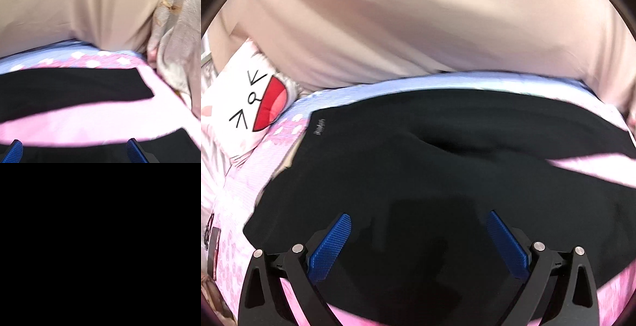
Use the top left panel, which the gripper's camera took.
point-to-point distance the pants at (32, 90)–the point at (108, 85):
15.8 cm
the pants at (32, 90) distance from viewpoint:
23.0 cm
the point at (108, 85) z distance from camera:
28.1 cm
Distance (the point at (54, 129), the point at (162, 154)):
18.1 cm
